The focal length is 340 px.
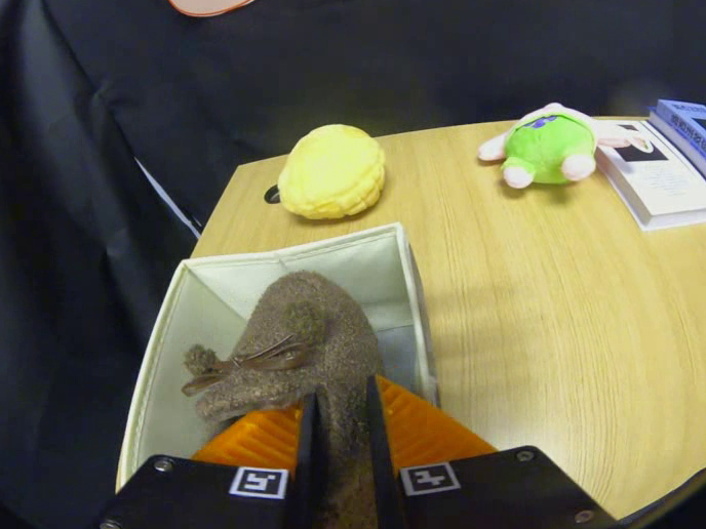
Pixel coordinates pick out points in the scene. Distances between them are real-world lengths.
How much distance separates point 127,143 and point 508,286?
0.90 metres

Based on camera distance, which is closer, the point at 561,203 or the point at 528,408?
the point at 528,408

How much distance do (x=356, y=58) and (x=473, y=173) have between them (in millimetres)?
360

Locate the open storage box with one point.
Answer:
(390, 255)

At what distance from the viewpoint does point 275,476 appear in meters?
0.07

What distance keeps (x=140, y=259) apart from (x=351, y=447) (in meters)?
0.77

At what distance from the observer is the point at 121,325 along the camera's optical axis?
0.64 m

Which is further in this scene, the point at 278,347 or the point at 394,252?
the point at 394,252

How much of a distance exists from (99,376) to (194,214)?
60.2 centimetres

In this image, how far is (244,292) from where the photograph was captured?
28.6cm

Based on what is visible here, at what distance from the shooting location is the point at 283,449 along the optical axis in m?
0.09

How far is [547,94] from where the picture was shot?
0.55 metres

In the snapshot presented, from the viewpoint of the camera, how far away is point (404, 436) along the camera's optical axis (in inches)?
3.74

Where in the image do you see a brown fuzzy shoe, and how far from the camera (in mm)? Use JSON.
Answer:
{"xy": [299, 351], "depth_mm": 147}

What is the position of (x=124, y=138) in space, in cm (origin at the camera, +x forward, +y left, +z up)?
(65.0, 57.6, 35.5)

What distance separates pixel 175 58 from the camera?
1.774 feet

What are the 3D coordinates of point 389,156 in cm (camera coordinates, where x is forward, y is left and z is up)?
(58.1, -6.8, 22.5)

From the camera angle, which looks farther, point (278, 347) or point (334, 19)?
point (334, 19)

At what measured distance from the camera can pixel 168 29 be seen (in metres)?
0.47
